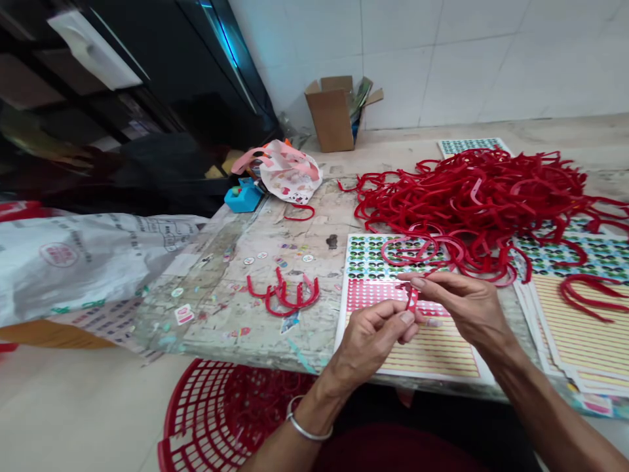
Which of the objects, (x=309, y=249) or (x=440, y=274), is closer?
(x=440, y=274)

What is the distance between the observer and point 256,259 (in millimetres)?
529

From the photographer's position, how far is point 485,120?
2.670ft

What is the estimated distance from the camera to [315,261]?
0.485 metres

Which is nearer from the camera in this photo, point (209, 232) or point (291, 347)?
point (291, 347)

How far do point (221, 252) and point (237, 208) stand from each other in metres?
0.189

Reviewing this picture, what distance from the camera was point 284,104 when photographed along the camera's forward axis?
3.190 feet

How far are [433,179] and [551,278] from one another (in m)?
0.345

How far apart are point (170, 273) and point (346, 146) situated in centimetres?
83.0

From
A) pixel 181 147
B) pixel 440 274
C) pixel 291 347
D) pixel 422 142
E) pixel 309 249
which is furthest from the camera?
pixel 181 147

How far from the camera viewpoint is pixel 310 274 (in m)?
0.463

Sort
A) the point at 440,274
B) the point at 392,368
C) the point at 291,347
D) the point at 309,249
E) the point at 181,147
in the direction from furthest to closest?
the point at 181,147
the point at 309,249
the point at 291,347
the point at 392,368
the point at 440,274

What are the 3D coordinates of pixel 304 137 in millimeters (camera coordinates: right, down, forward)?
(-45, -679, 1074)

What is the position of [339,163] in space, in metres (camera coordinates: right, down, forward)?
(0.103, -0.381, 0.803)

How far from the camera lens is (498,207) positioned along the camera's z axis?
32.3 centimetres

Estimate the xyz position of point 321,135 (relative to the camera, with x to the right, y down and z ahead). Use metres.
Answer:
(0.030, -0.525, 0.806)

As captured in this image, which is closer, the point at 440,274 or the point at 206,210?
the point at 440,274

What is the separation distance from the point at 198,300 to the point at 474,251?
595mm

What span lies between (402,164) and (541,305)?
649 mm

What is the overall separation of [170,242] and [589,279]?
1.197 m

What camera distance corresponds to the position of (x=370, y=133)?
96.9 centimetres

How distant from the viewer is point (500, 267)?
349 mm

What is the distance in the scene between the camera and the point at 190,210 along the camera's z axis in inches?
40.53
